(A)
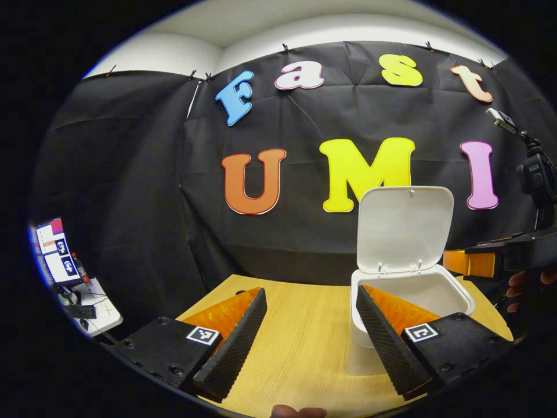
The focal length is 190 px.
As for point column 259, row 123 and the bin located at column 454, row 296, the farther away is point column 259, row 123.
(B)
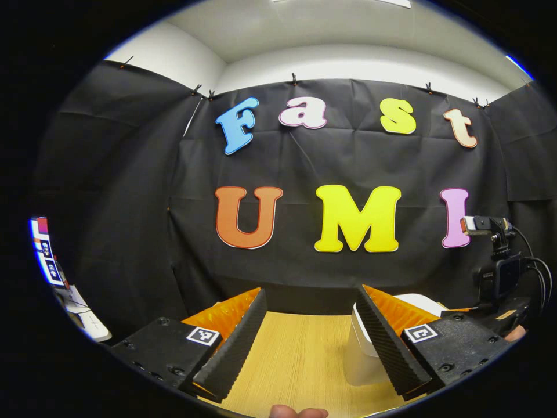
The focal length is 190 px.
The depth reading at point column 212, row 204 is 79 centimetres.
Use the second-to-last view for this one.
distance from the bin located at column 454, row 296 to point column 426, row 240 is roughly 14 centimetres
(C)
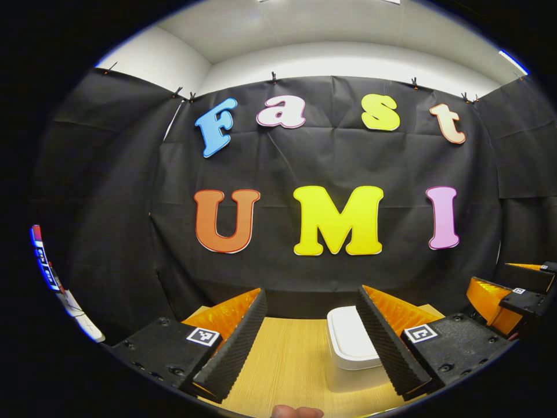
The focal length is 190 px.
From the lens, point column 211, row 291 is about 71 centimetres away.
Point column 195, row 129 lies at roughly 81 centimetres from the camera.
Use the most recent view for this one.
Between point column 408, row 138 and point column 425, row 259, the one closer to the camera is point column 425, row 259.
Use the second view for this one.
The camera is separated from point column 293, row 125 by 74 centimetres.
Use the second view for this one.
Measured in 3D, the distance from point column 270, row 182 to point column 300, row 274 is 43 centimetres.
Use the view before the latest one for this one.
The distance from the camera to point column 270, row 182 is 74 centimetres.
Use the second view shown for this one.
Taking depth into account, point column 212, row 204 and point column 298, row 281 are 51 centimetres apart.
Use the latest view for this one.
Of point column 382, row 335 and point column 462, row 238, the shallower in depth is point column 382, row 335.
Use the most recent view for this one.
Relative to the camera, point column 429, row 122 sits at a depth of 54 centimetres.
